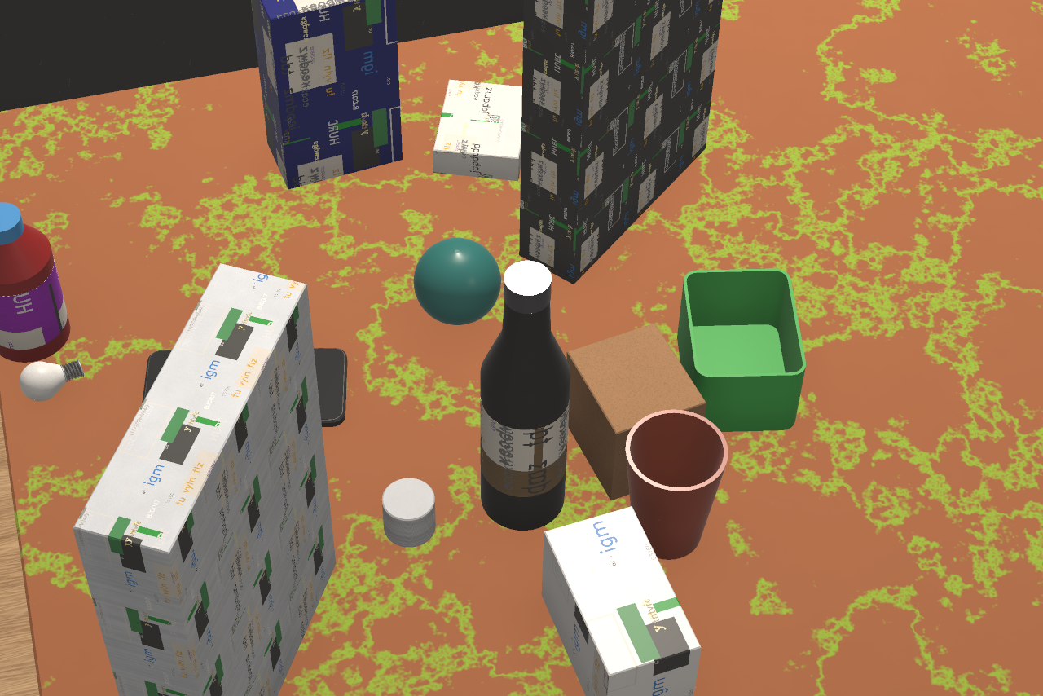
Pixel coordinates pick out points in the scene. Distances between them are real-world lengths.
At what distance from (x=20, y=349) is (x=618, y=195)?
0.47 metres

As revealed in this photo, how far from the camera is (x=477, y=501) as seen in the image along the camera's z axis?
1396 mm

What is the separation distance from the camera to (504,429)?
51.09 inches

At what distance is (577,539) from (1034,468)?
1.203 feet

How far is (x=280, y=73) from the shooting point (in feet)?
4.93

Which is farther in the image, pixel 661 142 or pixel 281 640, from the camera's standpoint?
pixel 661 142

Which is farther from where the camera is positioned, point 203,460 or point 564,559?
point 564,559

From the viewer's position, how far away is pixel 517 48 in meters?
1.72

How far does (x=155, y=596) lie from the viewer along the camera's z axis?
1.05 metres

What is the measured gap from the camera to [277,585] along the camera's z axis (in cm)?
122.8

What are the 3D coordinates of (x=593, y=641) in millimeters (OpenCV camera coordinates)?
(45, 185, 1232)

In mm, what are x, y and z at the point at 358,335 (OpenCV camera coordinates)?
(-125, -10, 1497)

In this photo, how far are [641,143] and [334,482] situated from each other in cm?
35.8

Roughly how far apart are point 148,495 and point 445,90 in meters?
0.72

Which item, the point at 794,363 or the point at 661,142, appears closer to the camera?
the point at 794,363

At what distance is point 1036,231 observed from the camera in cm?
157.9

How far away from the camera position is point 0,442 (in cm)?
236.0

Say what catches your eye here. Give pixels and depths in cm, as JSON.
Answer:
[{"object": "box", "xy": [617, 610], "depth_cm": 124.7}, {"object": "bin", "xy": [742, 341], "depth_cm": 149.4}]
